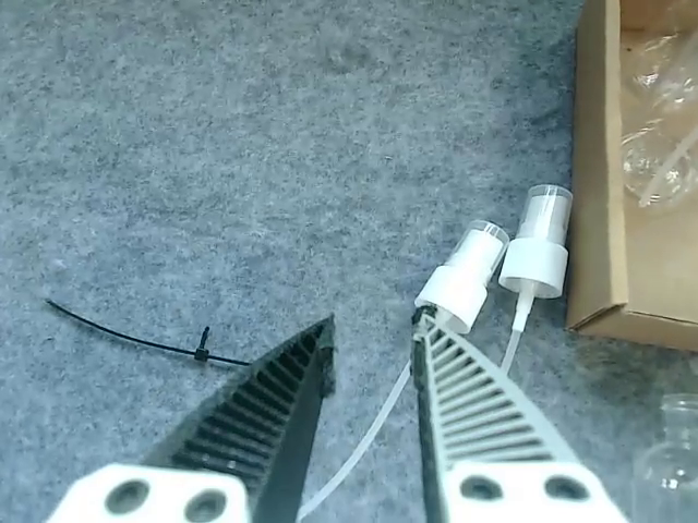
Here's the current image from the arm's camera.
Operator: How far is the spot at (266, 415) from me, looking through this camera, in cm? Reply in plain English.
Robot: From the viewpoint of this photo, the spot at (266, 415) is 9.9 cm away.
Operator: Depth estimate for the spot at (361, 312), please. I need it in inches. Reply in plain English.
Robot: Along the camera's viewing axis, the spot at (361, 312) is 7.9 in out.
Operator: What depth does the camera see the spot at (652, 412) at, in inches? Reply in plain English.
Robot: Relative to the camera, the spot at (652, 412) sits at a depth of 7.0 in.
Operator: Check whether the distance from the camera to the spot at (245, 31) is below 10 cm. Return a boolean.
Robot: False
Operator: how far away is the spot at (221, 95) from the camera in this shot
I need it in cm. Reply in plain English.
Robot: The distance between the lens and the spot at (221, 95) is 24.0 cm.
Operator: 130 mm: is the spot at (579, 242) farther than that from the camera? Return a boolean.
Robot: True
